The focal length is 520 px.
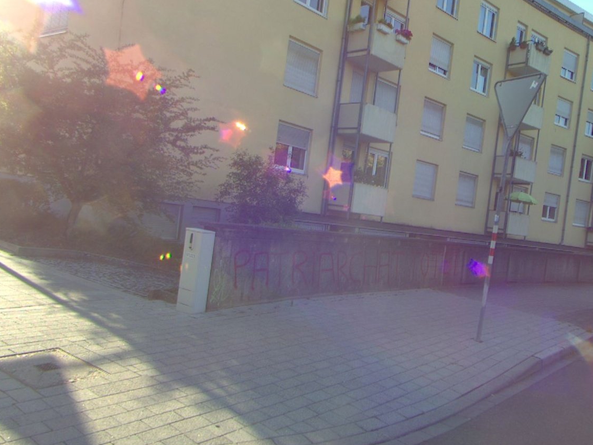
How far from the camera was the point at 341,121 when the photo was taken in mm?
19268

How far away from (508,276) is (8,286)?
11285mm

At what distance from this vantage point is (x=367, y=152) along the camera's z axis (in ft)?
68.7

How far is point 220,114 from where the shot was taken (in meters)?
16.3

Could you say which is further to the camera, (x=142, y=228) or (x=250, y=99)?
(x=250, y=99)

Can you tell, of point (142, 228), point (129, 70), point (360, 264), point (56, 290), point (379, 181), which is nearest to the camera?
point (56, 290)

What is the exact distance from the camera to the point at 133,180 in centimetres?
1133

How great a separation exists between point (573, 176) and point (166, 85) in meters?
25.9

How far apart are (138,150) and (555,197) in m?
25.8

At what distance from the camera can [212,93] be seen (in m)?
16.0

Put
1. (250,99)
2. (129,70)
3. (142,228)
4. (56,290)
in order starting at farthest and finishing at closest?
(250,99)
(142,228)
(129,70)
(56,290)

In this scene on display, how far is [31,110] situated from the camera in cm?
1067

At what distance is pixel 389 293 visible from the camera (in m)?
9.48

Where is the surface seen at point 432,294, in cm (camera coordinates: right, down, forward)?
(271, 138, 1001)

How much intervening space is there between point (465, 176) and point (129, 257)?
704 inches

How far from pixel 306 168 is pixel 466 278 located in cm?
858

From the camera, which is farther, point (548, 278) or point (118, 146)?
point (548, 278)

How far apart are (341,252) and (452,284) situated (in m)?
4.22

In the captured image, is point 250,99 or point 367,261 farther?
point 250,99

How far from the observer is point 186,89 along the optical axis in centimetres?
1536

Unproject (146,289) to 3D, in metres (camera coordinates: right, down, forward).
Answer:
(-2.18, 0.96, 8.13)

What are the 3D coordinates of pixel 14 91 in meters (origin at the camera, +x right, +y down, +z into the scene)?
(-5.09, -2.32, 10.54)

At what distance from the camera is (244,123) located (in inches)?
664
